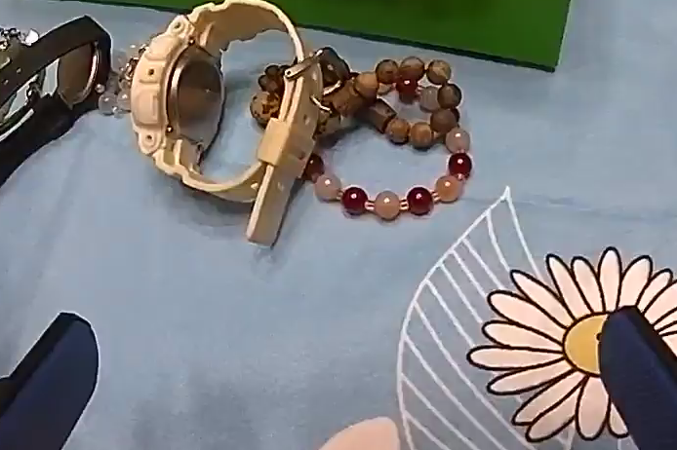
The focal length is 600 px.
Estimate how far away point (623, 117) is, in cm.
19.5
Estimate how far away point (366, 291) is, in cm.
17.4
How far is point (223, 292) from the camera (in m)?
0.179
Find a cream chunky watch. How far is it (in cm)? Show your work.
Position in the image: (178, 79)
Edge pixels: (154, 38), (307, 158)
Size in pixels = √((307 - 154)² + (158 - 38)²) = 194 px
True size ≈ 6.2 cm
Depth = focal length × true size / size in pixels = 600 × 6.2 / 194 = 19.2 cm
